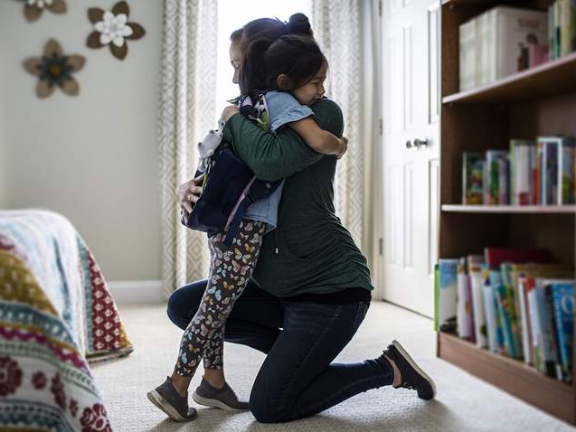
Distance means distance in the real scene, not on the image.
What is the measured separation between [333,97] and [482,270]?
241cm

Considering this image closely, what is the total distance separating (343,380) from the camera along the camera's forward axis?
5.62 feet

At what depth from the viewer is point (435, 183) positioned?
3192 millimetres

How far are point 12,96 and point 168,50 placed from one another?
3.13 feet

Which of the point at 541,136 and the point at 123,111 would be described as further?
the point at 123,111

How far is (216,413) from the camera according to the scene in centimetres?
178

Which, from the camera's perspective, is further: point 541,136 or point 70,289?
point 70,289

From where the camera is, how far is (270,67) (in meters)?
1.67

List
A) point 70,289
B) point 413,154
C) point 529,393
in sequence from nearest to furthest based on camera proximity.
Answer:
1. point 529,393
2. point 70,289
3. point 413,154

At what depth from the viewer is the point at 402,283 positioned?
3.64m

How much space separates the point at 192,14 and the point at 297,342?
2.77 m

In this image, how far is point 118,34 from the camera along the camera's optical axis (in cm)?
388

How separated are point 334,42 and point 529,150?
8.57 feet

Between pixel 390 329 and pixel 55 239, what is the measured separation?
5.19 ft

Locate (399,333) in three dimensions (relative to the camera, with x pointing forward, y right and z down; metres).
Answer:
(2.90, 0.50, 0.53)

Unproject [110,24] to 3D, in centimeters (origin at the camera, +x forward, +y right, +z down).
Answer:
(388, -105, -113)

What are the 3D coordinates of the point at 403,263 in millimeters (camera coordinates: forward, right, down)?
(3638, 652, 267)

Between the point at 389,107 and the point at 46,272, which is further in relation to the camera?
the point at 389,107

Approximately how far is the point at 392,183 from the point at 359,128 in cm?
45

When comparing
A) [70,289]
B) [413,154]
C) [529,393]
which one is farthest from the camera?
[413,154]

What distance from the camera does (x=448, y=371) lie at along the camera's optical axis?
6.84 ft

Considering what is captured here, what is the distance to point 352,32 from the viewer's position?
13.2 ft

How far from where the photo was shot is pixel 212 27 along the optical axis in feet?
12.9
